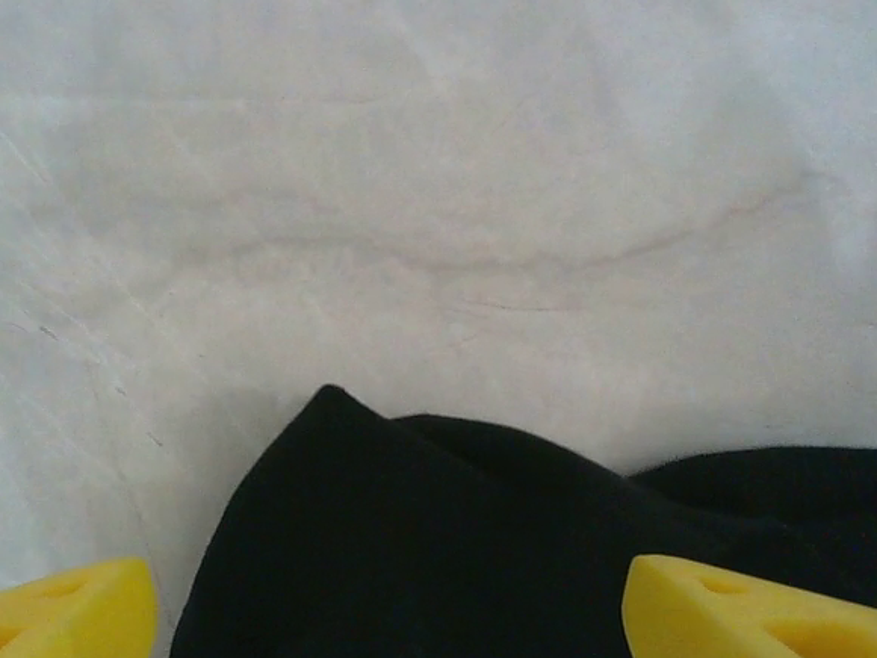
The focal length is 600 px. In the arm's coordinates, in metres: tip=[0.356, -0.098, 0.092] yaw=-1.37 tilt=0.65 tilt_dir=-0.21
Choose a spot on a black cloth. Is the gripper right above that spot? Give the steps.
Black cloth: pixel (418, 567)
Going straight down, the gripper lands at: (322, 539)
Offset right in the image ≈ 0.023 m
Offset up in the image ≈ -0.008 m
Image right, in the arm's axes = (cos(yaw), sin(yaw)) = (cos(-1.37), sin(-1.37)) = (0.199, -0.980)
Image up, in the arm's axes = (-sin(yaw), cos(yaw)) = (0.980, 0.199)
Move = offset right × image right + offset up × image up = 0.023 × (0.199, -0.980) + (-0.008) × (0.980, 0.199) = (-0.003, -0.024) m
New position = tip + move = (0.356, -0.098) + (-0.003, -0.024) = (0.353, -0.122) m
Length of the move = √((-0.003)² + (-0.024)²) = 0.024 m
Lined up (within 0.02 m)? 0.024 ≥ 0.02, so no
